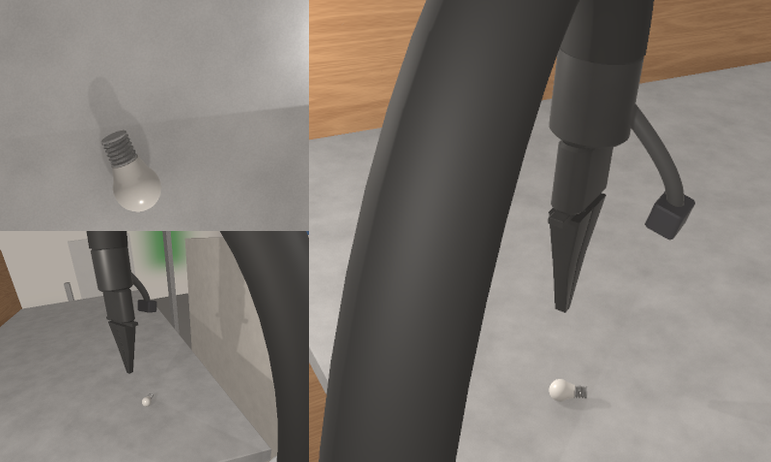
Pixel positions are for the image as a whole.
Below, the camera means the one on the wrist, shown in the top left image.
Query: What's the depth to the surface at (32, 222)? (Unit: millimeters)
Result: It's 195 millimeters away.
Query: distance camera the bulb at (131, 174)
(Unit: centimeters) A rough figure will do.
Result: Approximately 18 centimeters.
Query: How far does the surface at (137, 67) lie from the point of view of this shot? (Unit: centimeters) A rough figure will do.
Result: It's 19 centimeters away.
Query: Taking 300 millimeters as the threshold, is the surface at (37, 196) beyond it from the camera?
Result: No
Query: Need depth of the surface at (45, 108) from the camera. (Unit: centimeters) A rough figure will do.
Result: Estimated at 19 centimeters.
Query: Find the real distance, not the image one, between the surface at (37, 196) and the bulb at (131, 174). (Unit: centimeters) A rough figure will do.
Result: My estimate is 5 centimeters.
